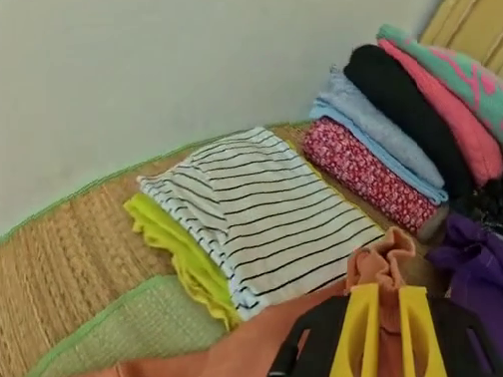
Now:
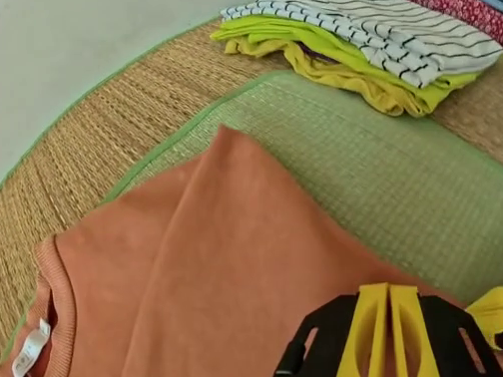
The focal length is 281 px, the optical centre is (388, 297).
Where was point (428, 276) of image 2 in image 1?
out of view
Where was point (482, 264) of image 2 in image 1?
out of view
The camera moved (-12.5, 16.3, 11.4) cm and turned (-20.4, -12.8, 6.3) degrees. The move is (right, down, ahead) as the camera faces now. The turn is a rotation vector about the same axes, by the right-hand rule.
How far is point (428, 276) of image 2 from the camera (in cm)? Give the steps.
Same point in image 1: out of view, so can't triangulate
Depth by eye ≈ 24.2 cm
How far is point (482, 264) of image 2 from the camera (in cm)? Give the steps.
Same point in image 1: out of view, so can't triangulate
Depth by eye ≈ 26.0 cm
